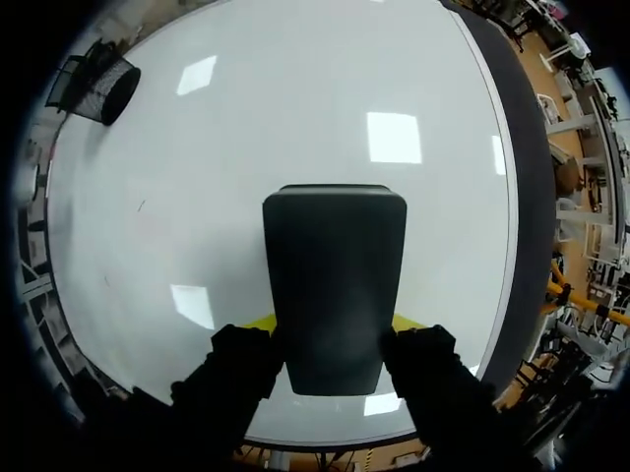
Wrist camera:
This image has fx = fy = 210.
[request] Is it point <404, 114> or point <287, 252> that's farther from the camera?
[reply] point <404, 114>
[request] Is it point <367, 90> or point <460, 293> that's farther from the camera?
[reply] point <460, 293>
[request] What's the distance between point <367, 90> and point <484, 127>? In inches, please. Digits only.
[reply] 4.4
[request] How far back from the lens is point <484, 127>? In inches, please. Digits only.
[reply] 5.0
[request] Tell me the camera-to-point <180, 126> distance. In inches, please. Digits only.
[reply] 4.7
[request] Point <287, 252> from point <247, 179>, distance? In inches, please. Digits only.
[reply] 3.2
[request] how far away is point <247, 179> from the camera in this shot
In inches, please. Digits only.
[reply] 5.0
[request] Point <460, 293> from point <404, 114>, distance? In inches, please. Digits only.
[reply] 5.8
